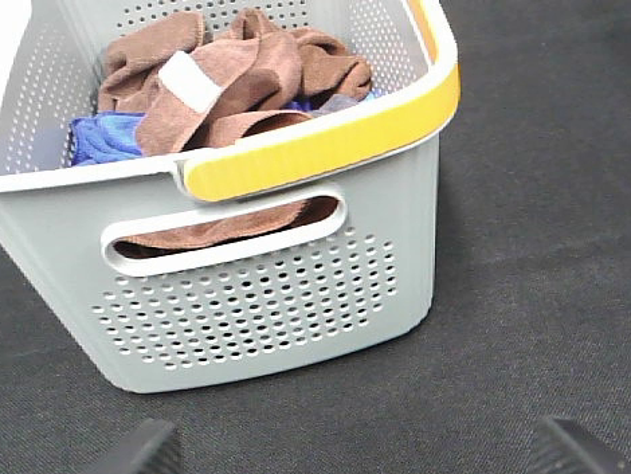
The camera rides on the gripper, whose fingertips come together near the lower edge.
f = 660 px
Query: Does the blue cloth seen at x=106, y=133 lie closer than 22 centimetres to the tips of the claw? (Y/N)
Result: N.
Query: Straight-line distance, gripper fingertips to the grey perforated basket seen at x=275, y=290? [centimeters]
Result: The grey perforated basket seen at x=275, y=290 is 26.4 centimetres away.
